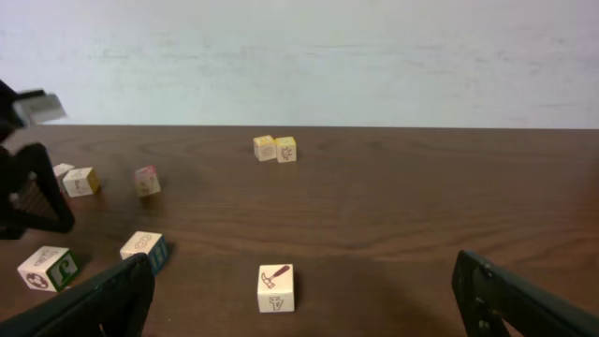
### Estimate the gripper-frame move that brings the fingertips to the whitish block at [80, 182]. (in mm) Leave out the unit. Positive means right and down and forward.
(-296, 116, 289)

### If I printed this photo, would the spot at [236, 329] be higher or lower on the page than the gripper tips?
lower

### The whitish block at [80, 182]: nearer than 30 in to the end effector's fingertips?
yes

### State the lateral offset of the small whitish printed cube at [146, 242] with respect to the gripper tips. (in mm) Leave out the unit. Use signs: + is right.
-148

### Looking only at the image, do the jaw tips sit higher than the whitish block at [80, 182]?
no

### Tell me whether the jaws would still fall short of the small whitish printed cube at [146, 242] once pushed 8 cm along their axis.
yes

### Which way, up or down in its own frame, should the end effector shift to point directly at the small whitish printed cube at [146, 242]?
down

